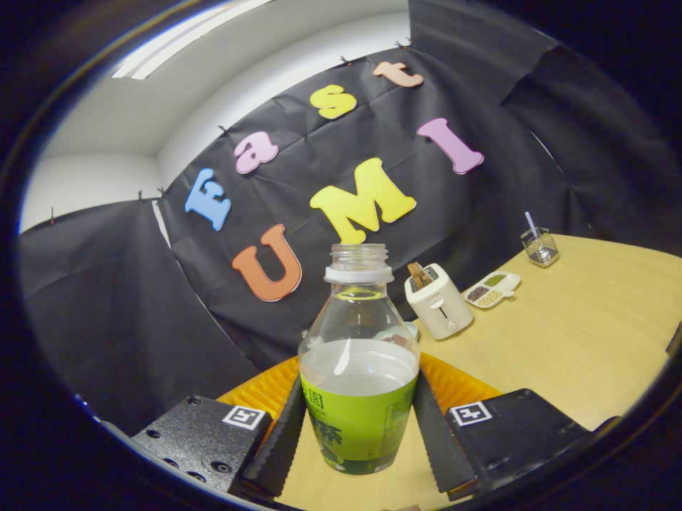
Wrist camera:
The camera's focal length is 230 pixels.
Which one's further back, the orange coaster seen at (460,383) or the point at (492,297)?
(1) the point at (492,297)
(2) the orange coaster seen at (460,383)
1
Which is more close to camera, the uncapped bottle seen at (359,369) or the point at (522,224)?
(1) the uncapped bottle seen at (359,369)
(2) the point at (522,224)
1
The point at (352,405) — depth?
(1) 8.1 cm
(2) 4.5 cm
1
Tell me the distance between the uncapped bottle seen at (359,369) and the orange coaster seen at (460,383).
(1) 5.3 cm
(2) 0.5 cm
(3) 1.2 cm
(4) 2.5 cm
1
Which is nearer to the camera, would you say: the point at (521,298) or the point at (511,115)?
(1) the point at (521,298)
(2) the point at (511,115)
1
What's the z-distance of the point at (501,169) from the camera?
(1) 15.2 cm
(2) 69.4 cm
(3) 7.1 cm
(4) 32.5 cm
2
